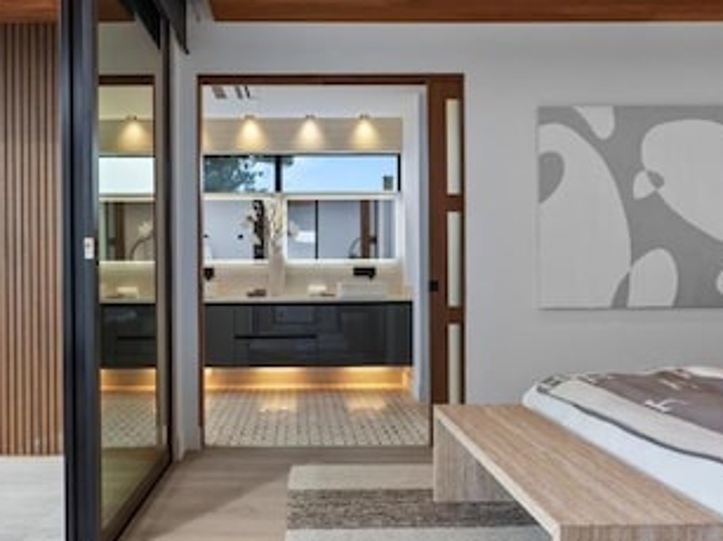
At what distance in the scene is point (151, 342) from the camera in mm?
3799

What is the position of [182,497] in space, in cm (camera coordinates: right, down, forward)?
(-86, 109, 355)

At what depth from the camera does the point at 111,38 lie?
3072 millimetres

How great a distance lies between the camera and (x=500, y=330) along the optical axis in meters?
4.81

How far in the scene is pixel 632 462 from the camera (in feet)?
7.75

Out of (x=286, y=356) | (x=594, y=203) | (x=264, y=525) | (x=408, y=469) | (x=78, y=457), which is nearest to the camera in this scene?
(x=78, y=457)

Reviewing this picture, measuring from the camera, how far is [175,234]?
453 cm

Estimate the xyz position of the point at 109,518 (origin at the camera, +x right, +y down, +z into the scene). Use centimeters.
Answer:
(-98, 97, 286)

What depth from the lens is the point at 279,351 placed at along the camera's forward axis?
22.5 feet

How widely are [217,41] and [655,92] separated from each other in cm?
274

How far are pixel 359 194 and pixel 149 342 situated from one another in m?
3.94

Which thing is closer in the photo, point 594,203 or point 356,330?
point 594,203

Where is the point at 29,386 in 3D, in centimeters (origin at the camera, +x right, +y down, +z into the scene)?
(-198, 69, 436)

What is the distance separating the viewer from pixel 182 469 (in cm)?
410

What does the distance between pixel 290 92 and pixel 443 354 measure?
2.89 m

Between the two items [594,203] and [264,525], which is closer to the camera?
[264,525]

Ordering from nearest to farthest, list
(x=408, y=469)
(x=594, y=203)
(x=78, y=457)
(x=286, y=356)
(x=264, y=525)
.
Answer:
(x=78, y=457) < (x=264, y=525) < (x=408, y=469) < (x=594, y=203) < (x=286, y=356)

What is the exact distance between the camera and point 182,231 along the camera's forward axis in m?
4.57

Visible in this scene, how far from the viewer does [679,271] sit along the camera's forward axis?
4.88 m

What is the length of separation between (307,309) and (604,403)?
428cm

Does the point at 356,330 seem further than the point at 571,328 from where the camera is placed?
Yes

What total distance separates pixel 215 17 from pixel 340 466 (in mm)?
2773

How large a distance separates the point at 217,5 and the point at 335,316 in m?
3.21
